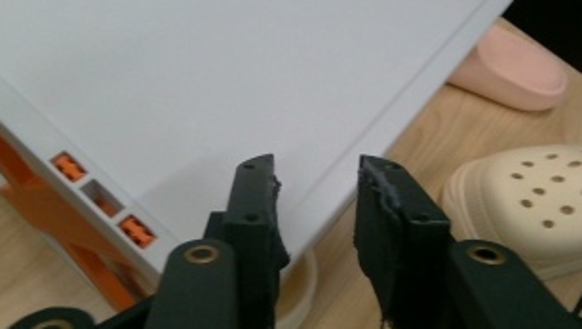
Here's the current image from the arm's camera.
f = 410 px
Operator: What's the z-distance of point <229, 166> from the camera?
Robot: That's 123 millimetres.
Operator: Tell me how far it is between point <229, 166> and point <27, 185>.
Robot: About 94 millimetres apart.
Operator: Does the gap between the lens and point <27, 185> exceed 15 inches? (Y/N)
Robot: N.
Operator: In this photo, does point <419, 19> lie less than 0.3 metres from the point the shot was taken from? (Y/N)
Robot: Y.
